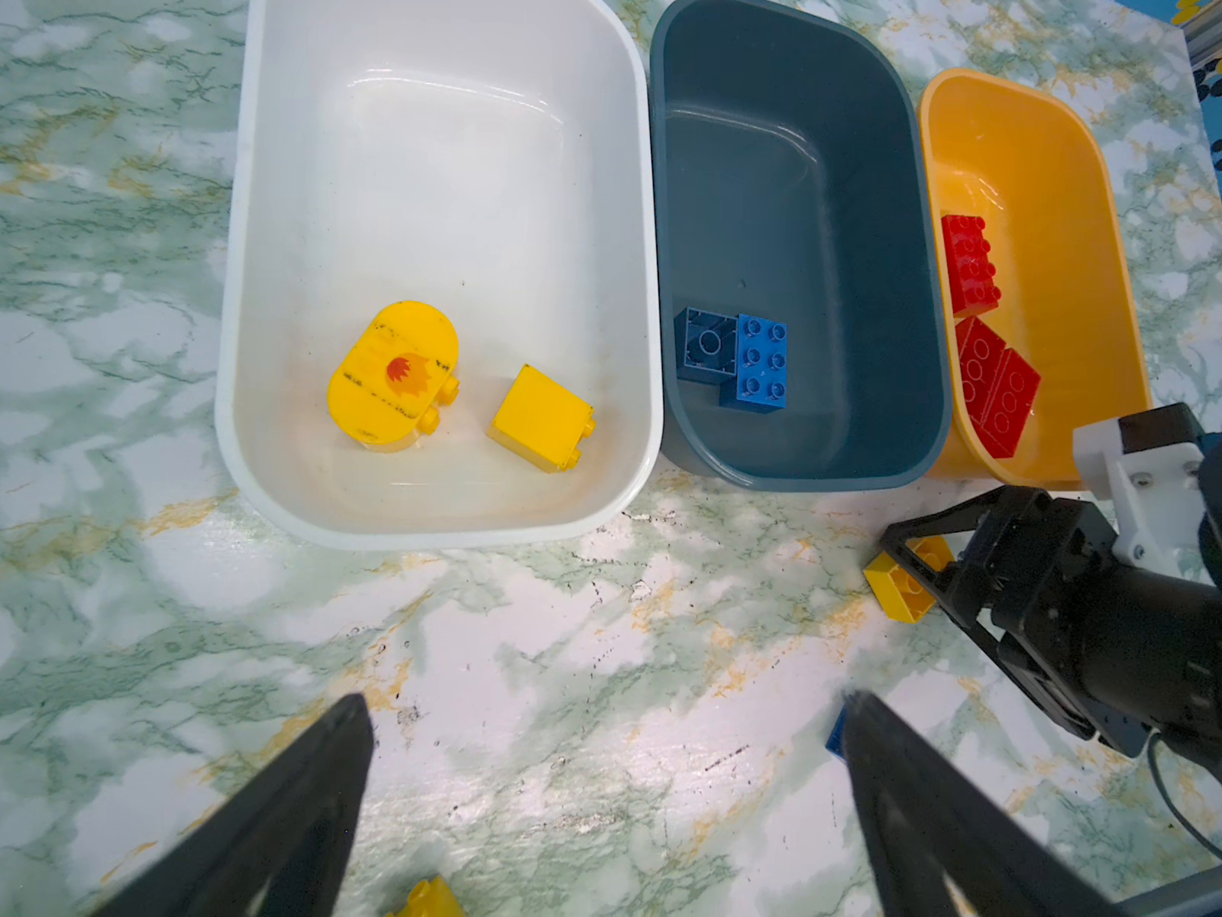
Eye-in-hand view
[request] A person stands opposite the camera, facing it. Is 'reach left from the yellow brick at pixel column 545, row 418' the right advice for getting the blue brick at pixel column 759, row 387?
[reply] Yes
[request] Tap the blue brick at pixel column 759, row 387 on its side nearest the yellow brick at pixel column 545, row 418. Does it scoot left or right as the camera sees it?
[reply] Right
